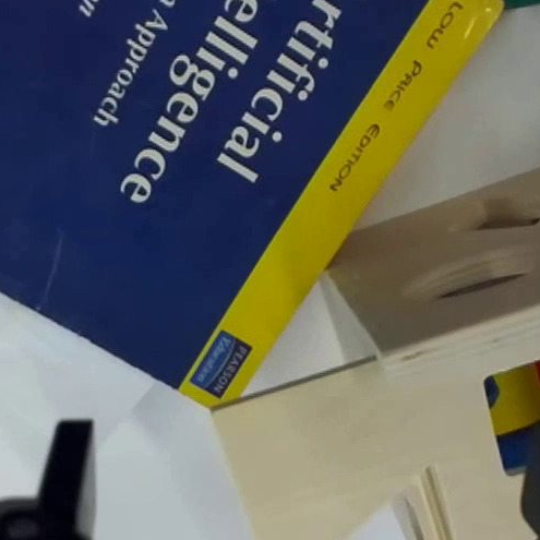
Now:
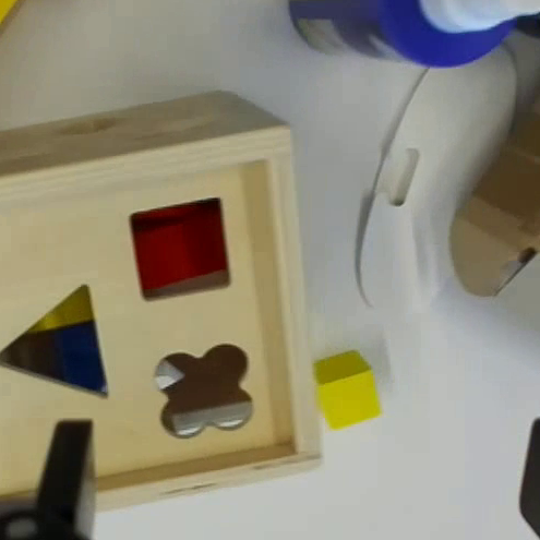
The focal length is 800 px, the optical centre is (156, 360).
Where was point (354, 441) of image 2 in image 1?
out of view
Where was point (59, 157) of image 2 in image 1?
out of view
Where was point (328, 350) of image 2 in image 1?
out of view
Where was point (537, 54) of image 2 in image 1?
out of view
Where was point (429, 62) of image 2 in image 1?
out of view
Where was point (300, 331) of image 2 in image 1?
out of view
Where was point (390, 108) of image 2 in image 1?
out of view
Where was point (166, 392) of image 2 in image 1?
out of view
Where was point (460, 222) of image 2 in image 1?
out of view
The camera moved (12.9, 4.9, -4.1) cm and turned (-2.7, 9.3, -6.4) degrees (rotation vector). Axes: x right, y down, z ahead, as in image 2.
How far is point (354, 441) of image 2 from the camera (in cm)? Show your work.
In image 1: out of view, so can't triangulate
Depth by eye ≈ 50.3 cm
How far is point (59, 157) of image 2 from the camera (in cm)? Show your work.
In image 1: out of view, so can't triangulate
Depth by eye ≈ 30.1 cm
